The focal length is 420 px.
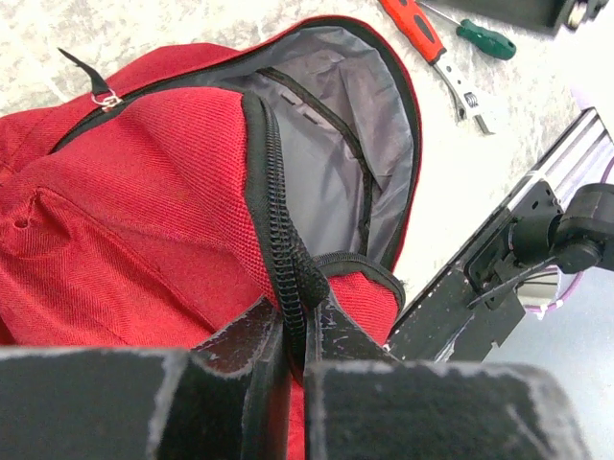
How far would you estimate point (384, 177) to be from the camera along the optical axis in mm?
411

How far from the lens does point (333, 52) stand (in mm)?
372

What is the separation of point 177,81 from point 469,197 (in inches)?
14.44

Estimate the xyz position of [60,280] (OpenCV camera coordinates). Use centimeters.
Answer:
(-13.2, 2.7, 22.6)

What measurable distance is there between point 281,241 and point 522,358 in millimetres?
526

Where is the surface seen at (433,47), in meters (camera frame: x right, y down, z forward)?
(0.151, -0.218, 0.488)

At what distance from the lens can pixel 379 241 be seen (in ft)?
1.357

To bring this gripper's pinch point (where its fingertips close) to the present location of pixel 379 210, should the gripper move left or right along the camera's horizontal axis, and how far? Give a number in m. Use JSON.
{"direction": "right", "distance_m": 0.074}

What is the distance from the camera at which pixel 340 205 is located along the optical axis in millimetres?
412

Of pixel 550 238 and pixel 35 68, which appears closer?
pixel 35 68

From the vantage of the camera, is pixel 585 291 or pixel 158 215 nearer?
pixel 158 215

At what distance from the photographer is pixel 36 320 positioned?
22.2cm

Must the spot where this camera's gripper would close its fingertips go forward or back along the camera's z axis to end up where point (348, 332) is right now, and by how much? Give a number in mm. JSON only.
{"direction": "back", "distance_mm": 60}

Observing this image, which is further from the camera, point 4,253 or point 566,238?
point 566,238

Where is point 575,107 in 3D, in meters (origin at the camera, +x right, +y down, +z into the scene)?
(0.417, -0.190, 0.624)

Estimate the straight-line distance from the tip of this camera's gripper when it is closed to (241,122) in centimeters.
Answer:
5.9

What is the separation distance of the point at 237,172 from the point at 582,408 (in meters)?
0.665

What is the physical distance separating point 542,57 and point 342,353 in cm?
68.2

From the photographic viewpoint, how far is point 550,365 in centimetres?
54.5

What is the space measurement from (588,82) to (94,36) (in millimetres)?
677

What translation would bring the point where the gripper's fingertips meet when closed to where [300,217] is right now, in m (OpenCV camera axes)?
(-0.005, -0.031, 0.244)

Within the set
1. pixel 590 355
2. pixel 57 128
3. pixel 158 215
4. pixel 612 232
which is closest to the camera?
pixel 158 215

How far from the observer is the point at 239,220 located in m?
0.122

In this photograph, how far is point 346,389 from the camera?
32mm

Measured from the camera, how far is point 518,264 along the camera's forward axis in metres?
0.519

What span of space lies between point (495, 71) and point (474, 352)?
14.69 inches

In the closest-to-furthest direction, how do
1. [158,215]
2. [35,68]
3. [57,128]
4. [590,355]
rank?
[158,215] → [57,128] → [35,68] → [590,355]
